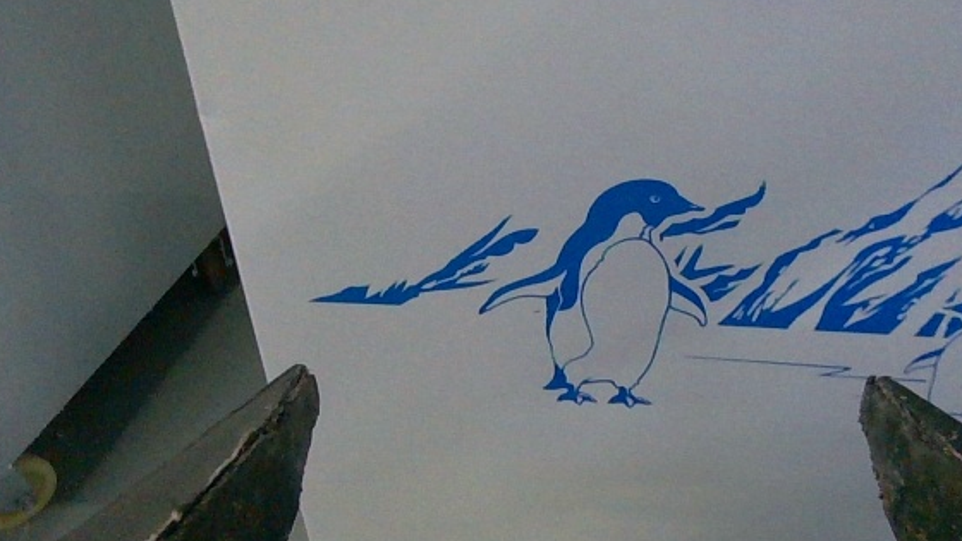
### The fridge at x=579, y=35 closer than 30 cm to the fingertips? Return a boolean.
true

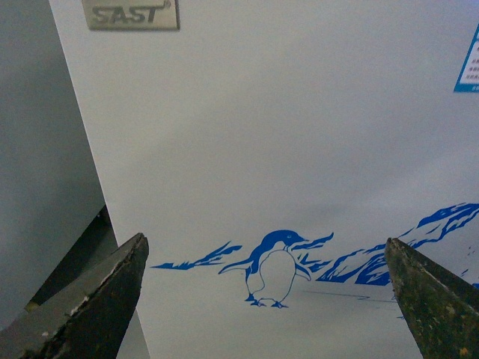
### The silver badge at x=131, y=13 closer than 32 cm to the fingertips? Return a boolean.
true

